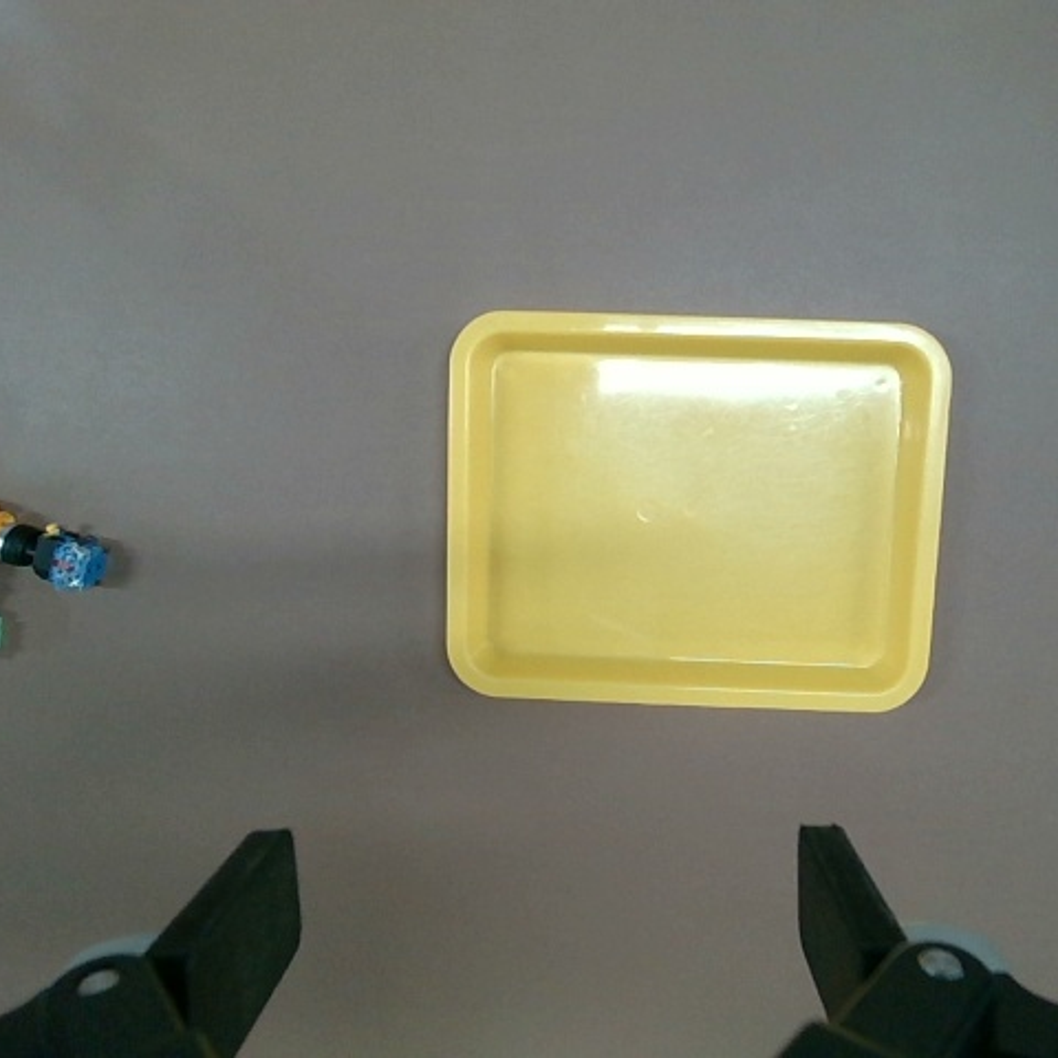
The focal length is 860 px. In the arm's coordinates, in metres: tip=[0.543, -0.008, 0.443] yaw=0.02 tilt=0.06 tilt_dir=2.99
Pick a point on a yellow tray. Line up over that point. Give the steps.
Yellow tray: pixel (472, 532)
Going straight down, the gripper lands at: (619, 549)
Gap right in the picture ≈ -0.100 m
Gap up in the picture ≈ 0.015 m
Picture right, in the arm's axes = (cos(yaw), sin(yaw)) = (cos(0.02), sin(0.02)) = (1.000, 0.020)
Picture up, in the arm's axes = (-sin(yaw), cos(yaw)) = (-0.020, 1.000)
Move = gap right · picture right + gap up · picture up = -0.100 · (1.000, 0.020) + 0.015 · (-0.020, 1.000) = (-0.100, 0.013) m
New position = tip + move = (0.543, -0.008) + (-0.100, 0.013) = (0.443, 0.005) m
Distance to move = √((-0.100)² + 0.013²) = 0.101 m
Already lined up (within 0.02 m)? 0.101 ≥ 0.02, so no
